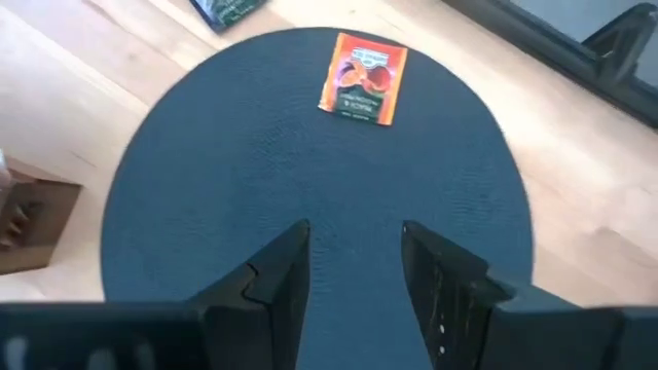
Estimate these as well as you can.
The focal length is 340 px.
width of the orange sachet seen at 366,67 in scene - 2.6 inches
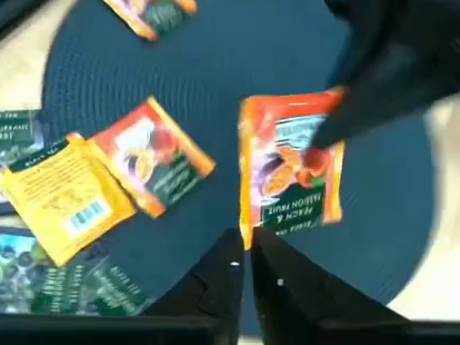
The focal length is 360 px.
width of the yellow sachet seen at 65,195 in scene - 2.5 inches
